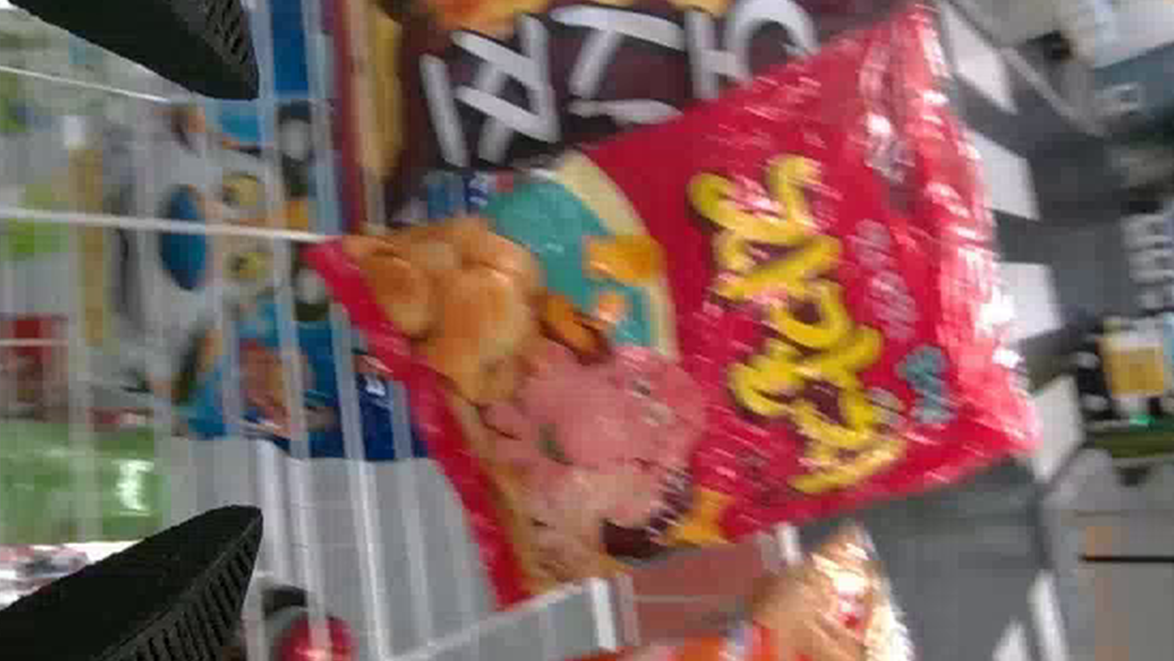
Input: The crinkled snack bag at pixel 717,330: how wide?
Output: 159 mm
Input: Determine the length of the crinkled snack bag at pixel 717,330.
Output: 228 mm
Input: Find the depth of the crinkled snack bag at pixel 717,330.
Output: 302 mm
